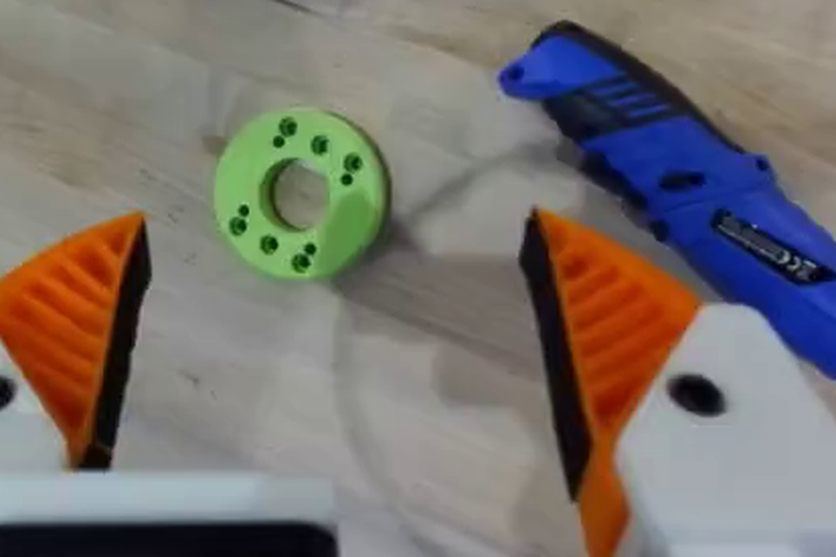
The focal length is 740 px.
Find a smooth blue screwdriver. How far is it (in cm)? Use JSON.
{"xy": [693, 181], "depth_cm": 31.5}
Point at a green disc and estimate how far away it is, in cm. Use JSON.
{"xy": [288, 136], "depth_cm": 37.6}
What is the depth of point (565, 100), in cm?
33.2
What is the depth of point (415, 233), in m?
0.38
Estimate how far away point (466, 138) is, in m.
0.38
